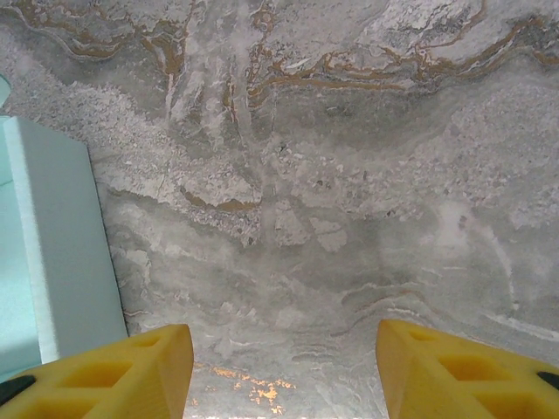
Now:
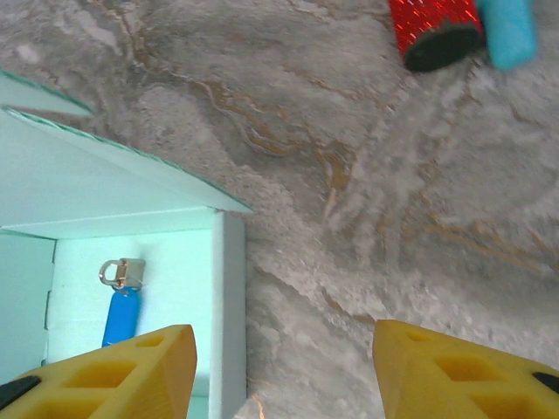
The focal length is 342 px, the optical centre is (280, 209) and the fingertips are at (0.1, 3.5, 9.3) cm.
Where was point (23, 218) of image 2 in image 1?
out of view
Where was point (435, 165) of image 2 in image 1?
[269, 10]
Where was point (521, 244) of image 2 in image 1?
[377, 66]
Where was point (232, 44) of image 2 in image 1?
out of view
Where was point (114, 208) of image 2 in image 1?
out of view
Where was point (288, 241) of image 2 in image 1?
[135, 148]
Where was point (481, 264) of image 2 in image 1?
[340, 103]
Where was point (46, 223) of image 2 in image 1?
out of view
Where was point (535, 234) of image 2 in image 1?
[391, 50]
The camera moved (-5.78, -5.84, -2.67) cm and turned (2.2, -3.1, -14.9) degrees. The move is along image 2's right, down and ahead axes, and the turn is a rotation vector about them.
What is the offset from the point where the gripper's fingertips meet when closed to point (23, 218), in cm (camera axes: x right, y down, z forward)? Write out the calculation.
In image 1: out of view, so can't triangulate
Depth ≈ 19.1 cm
Right of the camera ≈ -14.6 cm
Down from the camera ≈ 0.5 cm
From the fingertips = (right, down, depth) - fingertips = (-14.6, 0.5, 19.1) - (0.1, 3.5, 9.3) = (-14.7, -3.0, 9.8) cm
If I closed now, would that point be between the fingertips? no
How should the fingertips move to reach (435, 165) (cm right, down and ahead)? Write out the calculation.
In image 1: (269, 10)
Lens distortion: small
Corrected for the turn = (269, 10) rotated by (-2.2, 3.1, 14.9) degrees = (336, 33)
Disparity in y = 33 - 165 = -132 px
Pixels from centre = 33 - 209 = -176 px
Depth = (focal length × move down - pixels from centre × move ahead) / disparity = (342 × (-5.84) - (-176) × (-2.67)) / (-132) = (-1997.28 - 469.92) / (-132) = -2467.2 / (-132) = 18.7 cm
Right of the camera = (x - centre x) × depth / focal length = (435 - 280) × 18.7 / 342 = 8.5 cm
Down from the camera = (y - centre y) × depth / focal length = (165 - 209) × 18.7 / 342 = -2.4 cm
From the fingertips = (right, down, depth) - fingertips = (8.5, -2.4, 18.7) - (0.1, 3.5, 9.3) = (8.4, -5.9, 9.4) cm
If I closed now, would that point be between the fingertips? no
